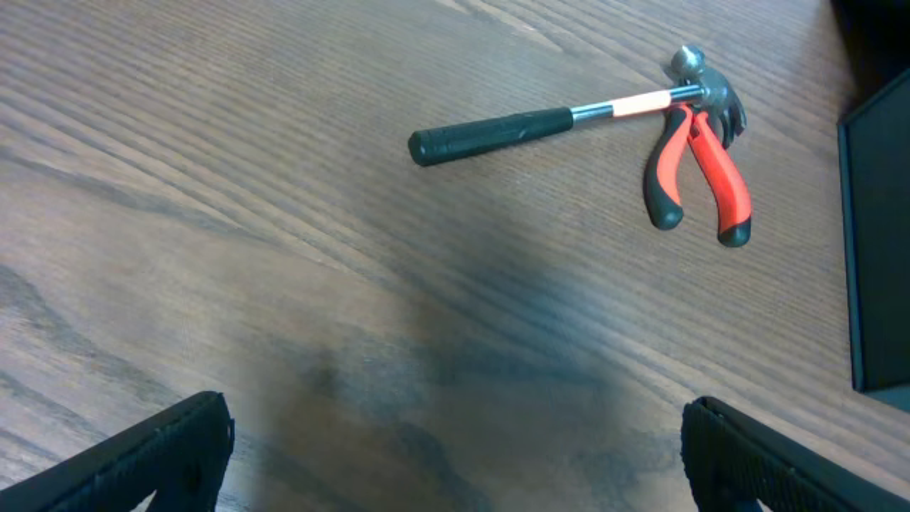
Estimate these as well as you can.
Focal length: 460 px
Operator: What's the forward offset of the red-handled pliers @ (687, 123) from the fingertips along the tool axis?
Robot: approximately 18 cm
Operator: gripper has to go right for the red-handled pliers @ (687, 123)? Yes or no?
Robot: yes
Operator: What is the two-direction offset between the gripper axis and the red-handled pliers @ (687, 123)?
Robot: right by 12 cm, up by 3 cm
